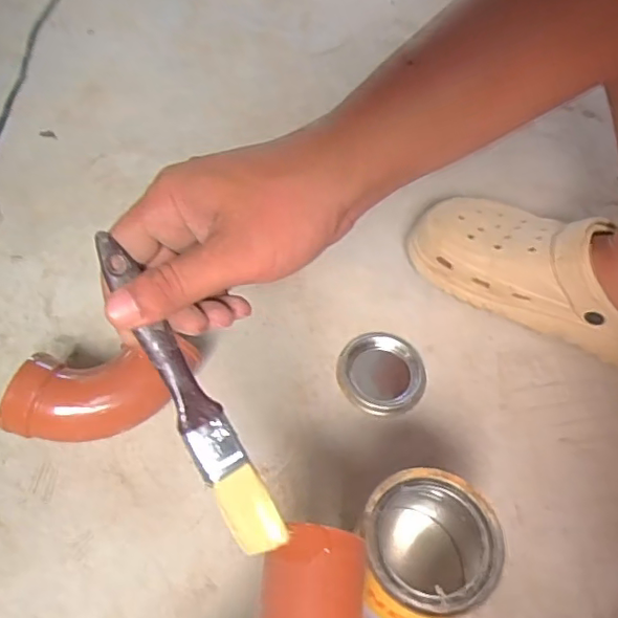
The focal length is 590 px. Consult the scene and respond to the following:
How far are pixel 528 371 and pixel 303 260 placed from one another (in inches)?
13.10

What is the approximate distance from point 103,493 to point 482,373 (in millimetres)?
331

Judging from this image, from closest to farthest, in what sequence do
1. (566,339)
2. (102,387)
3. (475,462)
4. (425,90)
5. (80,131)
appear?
(425,90) → (102,387) → (475,462) → (566,339) → (80,131)

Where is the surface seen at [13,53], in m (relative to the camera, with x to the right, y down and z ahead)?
(-0.371, -0.320, 0.741)

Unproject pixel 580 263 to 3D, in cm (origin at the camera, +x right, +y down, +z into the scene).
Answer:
(22.5, -3.8, 48.8)

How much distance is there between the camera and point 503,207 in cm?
57.9

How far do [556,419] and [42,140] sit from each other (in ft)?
1.96

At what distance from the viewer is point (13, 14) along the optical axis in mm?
801

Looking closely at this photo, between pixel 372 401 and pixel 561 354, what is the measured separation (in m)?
0.19

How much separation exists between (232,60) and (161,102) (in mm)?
126

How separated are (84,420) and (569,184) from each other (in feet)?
1.83

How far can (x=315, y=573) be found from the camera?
0.30 metres

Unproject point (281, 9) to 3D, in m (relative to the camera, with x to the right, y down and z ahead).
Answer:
(-0.040, -0.434, 0.858)

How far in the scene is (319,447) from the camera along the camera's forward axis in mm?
482

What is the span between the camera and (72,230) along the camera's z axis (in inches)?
22.73

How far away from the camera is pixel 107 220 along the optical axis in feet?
1.92

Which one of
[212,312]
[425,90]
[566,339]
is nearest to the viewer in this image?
[425,90]

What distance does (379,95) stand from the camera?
0.871ft

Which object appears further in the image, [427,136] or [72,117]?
[72,117]

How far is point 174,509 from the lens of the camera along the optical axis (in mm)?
446

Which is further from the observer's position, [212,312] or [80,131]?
[80,131]

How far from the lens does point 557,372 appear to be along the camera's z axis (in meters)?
0.53

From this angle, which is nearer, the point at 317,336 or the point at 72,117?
the point at 317,336
